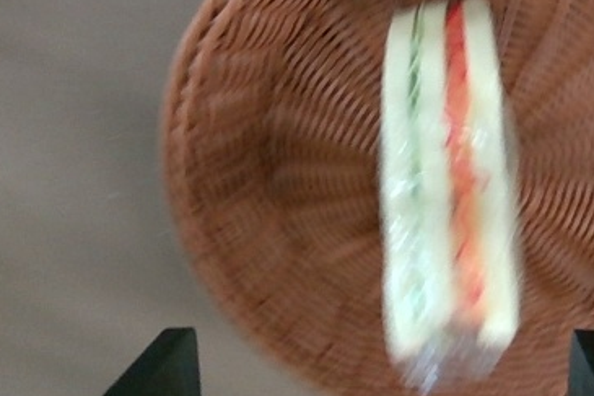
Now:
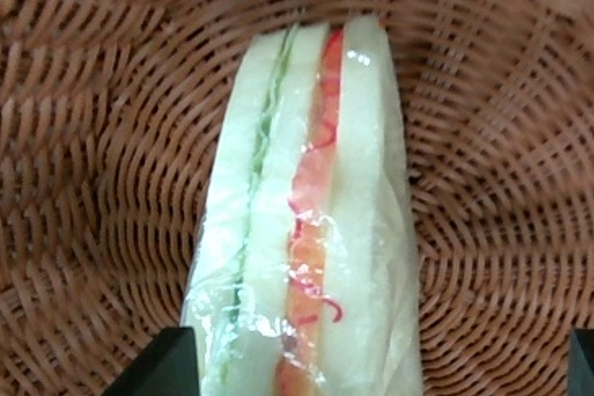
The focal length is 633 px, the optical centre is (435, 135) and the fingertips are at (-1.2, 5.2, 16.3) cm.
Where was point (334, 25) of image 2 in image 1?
[445, 5]
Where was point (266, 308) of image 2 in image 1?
[437, 190]
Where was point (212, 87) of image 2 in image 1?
[342, 67]
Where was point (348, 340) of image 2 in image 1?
[491, 208]
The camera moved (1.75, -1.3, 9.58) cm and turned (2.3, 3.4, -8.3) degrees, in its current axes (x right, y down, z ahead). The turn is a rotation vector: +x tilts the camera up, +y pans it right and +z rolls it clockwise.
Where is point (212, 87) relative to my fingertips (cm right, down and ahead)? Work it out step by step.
In image 1: (342, 67)
Lens distortion: small
Without the rotation = (342, 67) rotated by (-2.3, -3.4, 8.3) degrees = (313, 76)
Shift in x = 313 - 212 = 101 px
Pixels from centre = 313 - 435 = -122 px
Depth = (focal length * move right - pixels from centre * move ahead) / shift = (633 * 1.75 - (-122) * 9.58) / 101 = (1107.75 - (-1168.76)) / 101 = 2276.51 / 101 = 22.5 cm
Right of the camera = (x - centre x) * depth / focal length = (212 - 435) * 22.5 / 633 = -7.9 cm
Down from the camera = (y - centre y) * depth / focal length = (87 - 135) * 22.5 / 633 = -1.7 cm
Offset = (right, down, depth) - fingertips = (-7.9, -1.7, 22.5) - (-1.2, 5.2, 16.3) = (-6.7, -6.9, 6.2) cm
Is that point where the fingertips would close? no
